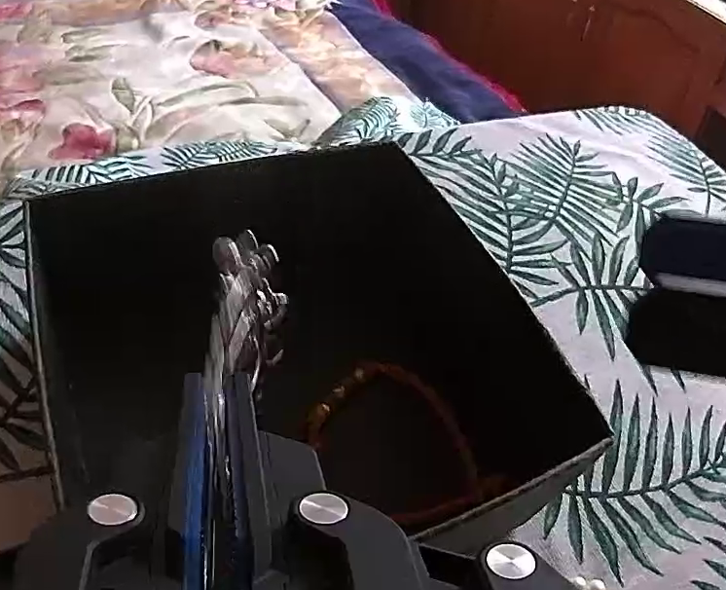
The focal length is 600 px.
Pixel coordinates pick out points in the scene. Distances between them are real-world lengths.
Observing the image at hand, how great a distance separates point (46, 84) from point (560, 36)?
3.987 feet

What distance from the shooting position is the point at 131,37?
979 millimetres

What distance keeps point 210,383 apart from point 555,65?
154.2 centimetres

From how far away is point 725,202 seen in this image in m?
0.351

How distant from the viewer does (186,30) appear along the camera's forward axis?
1.019 metres

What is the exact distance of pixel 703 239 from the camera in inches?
4.68

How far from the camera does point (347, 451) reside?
18.2cm

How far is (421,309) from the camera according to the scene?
208 millimetres

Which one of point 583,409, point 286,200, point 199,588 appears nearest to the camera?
point 199,588

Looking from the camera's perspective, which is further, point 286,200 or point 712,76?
point 712,76

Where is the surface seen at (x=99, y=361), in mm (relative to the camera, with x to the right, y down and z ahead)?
(-86, 23, 185)

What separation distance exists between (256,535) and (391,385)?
12.6 cm

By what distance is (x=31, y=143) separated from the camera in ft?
2.282

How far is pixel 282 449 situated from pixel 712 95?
4.416ft

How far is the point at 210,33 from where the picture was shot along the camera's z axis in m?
1.027

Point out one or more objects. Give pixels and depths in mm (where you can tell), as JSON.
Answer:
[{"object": "silver hair ornament", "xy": [244, 301]}, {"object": "open black box", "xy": [398, 294], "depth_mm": 218}]

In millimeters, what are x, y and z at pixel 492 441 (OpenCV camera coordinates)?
(42, 46, 183)

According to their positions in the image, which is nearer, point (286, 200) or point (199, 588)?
point (199, 588)
